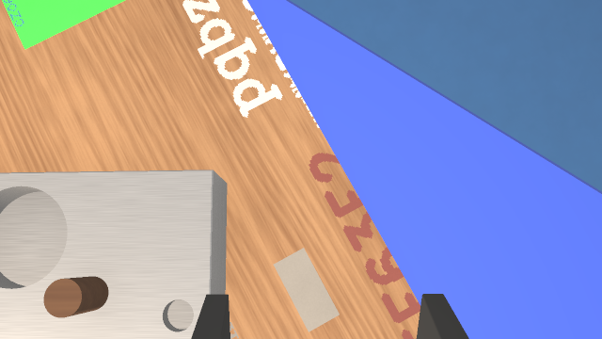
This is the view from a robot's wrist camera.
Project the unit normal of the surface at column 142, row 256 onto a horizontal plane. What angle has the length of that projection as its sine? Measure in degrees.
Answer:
Approx. 0 deg
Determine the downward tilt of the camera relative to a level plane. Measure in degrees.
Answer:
Approx. 80 deg
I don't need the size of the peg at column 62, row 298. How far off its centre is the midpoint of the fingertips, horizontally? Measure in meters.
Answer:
Approx. 0.09 metres
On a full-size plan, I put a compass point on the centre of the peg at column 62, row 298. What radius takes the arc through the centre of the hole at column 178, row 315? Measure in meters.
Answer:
Approx. 0.04 metres
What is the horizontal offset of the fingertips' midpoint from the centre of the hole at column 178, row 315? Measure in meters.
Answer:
Approx. 0.06 metres
